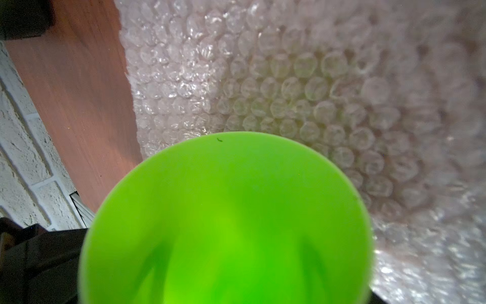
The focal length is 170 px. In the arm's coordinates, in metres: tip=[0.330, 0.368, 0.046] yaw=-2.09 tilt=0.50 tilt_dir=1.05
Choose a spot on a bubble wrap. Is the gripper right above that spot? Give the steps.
Bubble wrap: pixel (360, 78)
Going straight down, the gripper lands at: (256, 210)
Error right in the picture ≈ 0.038 m
Error up in the picture ≈ 0.081 m
Picture right, in the arm's axes = (cos(yaw), sin(yaw)) = (cos(-2.09), sin(-2.09)) = (-0.496, -0.868)
Picture up, in the arm's axes = (-sin(yaw), cos(yaw)) = (0.868, -0.496)
Move = error right × picture right + error up × picture up = 0.038 × (-0.496, -0.868) + 0.081 × (0.868, -0.496) = (0.051, -0.073) m
Goal = tip + move = (0.330, 0.368) + (0.051, -0.073) = (0.381, 0.295) m
Distance to move = √(0.051² + (-0.073)²) = 0.089 m
Lined up (within 0.02 m)? 0.089 ≥ 0.02, so no
